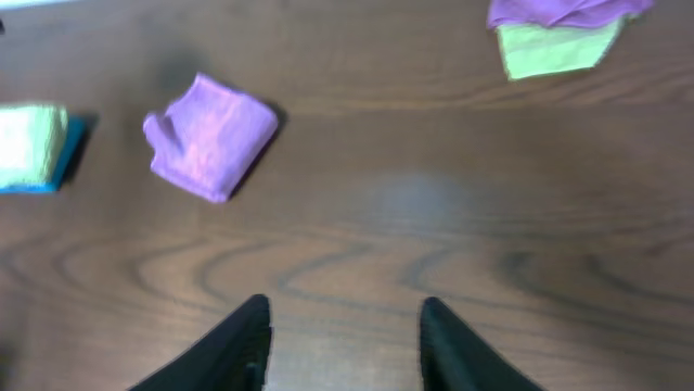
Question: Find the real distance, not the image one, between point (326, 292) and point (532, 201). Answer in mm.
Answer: about 237 mm

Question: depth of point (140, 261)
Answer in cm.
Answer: about 42.7 cm

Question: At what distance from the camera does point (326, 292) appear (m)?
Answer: about 0.368 m

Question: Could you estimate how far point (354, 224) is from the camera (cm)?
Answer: about 39.6 cm

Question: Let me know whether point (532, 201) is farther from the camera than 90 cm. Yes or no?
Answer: no

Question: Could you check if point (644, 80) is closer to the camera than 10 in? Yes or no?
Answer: no

